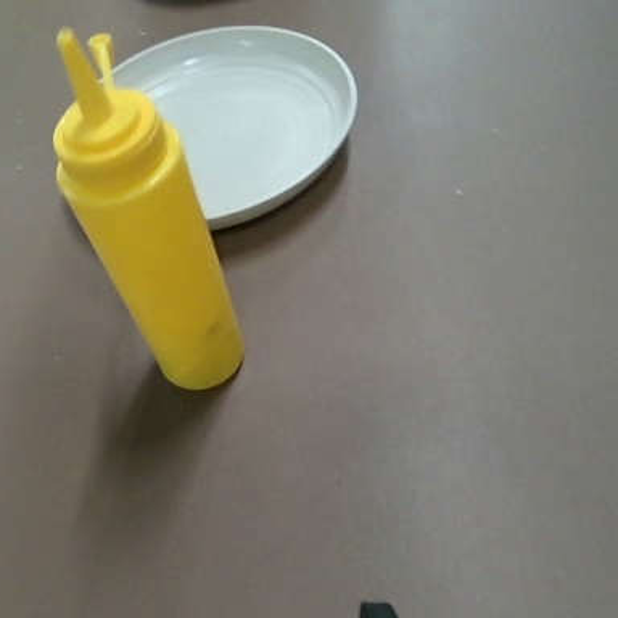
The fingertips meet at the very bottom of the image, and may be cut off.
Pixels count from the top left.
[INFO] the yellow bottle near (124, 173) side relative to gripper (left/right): Left
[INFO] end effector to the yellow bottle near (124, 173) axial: 6 cm
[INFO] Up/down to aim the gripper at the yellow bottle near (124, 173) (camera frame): Up
